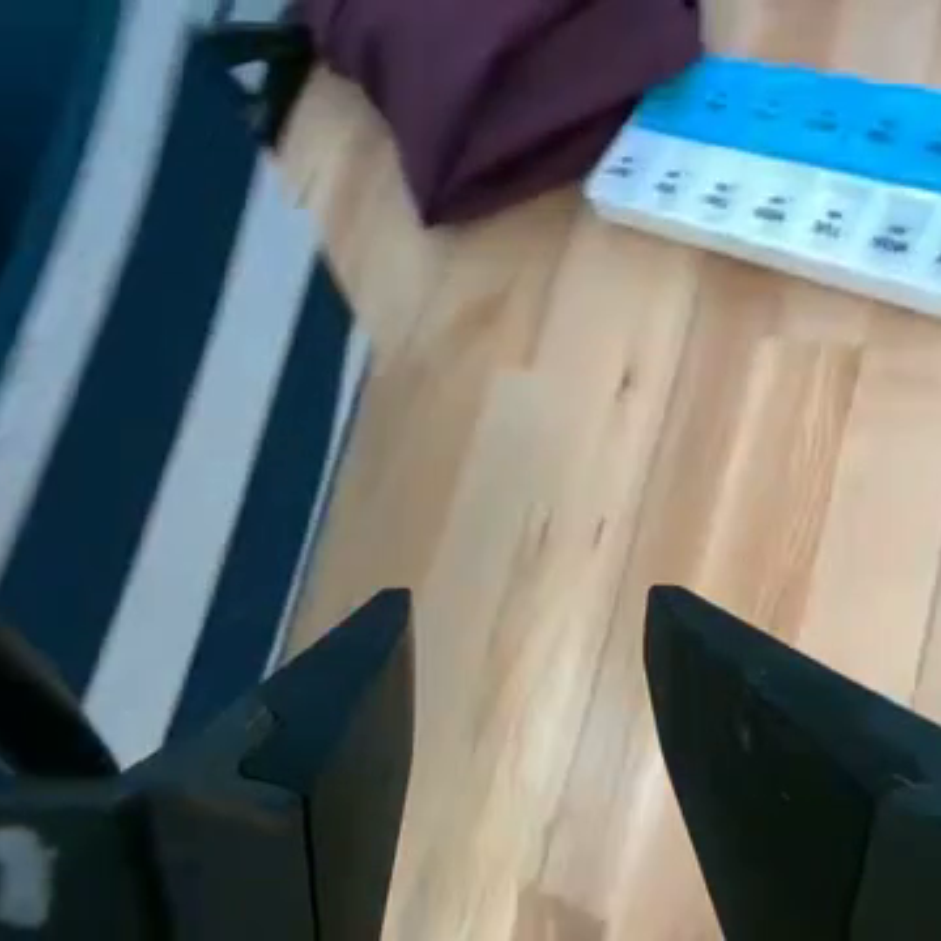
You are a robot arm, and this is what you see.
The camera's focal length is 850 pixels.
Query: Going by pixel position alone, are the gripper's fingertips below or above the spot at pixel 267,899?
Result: above
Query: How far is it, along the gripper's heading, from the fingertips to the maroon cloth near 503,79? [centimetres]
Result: 38.1cm
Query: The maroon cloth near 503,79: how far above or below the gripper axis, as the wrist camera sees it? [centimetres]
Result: 10.1cm up
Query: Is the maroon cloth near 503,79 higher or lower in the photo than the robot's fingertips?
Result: higher
